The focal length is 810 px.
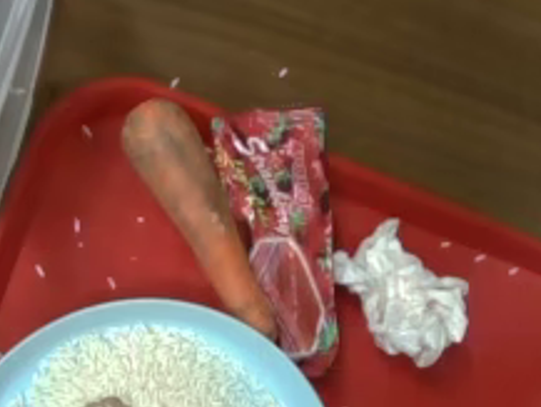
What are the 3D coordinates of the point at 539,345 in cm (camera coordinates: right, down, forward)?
(14.9, 7.9, 44.7)

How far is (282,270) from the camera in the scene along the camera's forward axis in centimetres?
39.6

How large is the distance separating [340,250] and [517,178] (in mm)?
123

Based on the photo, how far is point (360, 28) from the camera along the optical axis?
46.3 cm

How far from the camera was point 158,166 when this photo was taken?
373 mm

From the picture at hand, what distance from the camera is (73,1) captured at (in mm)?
414

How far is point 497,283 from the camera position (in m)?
0.447

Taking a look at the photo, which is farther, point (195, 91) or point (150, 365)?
point (195, 91)

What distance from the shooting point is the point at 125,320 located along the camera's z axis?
36.9 cm

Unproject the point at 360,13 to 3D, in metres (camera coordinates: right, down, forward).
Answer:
(0.050, -0.106, 0.465)

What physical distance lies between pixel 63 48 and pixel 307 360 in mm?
196

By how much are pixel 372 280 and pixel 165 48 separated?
15.9 cm

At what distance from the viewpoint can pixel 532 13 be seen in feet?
1.654

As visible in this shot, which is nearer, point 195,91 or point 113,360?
point 113,360

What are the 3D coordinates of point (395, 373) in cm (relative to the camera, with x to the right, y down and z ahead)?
(6.4, 8.8, 41.5)

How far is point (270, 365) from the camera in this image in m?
0.379

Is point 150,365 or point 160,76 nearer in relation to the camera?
point 150,365

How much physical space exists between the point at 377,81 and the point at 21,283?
0.728ft

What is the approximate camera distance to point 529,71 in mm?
493

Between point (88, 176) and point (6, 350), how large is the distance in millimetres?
91

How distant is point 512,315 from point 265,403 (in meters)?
0.153
